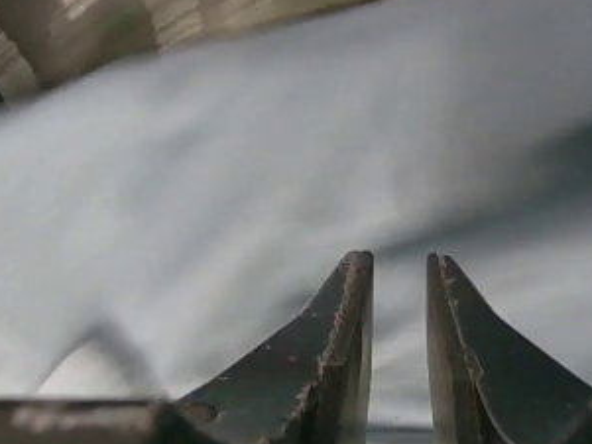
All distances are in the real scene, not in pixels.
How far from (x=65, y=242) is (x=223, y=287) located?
66mm

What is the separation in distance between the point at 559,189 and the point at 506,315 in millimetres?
35

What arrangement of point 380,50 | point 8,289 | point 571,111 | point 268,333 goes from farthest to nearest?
1. point 8,289
2. point 268,333
3. point 380,50
4. point 571,111

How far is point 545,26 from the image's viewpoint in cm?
15.3

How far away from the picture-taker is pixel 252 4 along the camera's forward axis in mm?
192

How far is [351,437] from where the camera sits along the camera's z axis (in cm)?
10.1

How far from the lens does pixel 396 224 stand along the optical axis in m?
0.19

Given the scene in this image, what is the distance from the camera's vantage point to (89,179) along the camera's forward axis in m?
0.25

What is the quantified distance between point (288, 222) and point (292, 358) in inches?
4.73

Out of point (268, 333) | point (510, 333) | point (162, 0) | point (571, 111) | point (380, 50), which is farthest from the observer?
point (268, 333)

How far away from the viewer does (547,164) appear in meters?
0.16

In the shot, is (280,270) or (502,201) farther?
(280,270)

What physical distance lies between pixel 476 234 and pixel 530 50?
0.152 feet

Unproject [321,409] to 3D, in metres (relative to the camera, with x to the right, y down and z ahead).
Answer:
(0.003, 0.019, 0.080)

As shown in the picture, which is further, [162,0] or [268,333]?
[268,333]

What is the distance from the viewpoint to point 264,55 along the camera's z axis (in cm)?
19.7

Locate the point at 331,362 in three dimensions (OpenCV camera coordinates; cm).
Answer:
(0.4, 1.7, 9.4)

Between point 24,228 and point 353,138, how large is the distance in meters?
0.14

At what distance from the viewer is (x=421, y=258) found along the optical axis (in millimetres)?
193

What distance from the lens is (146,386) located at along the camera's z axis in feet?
0.91

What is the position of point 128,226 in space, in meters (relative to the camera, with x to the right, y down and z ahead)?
(-0.052, 0.001, 0.252)

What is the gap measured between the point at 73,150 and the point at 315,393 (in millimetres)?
186
